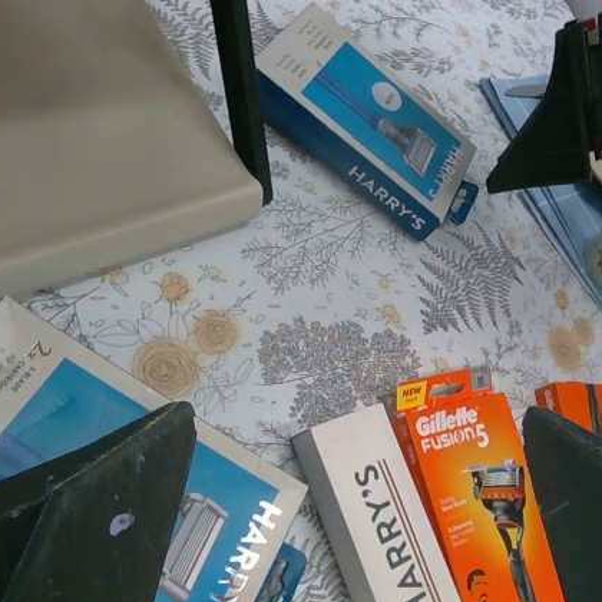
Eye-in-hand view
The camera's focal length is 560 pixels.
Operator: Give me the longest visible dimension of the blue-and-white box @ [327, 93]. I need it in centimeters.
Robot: 18.7
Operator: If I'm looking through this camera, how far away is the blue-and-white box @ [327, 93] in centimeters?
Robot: 44.0
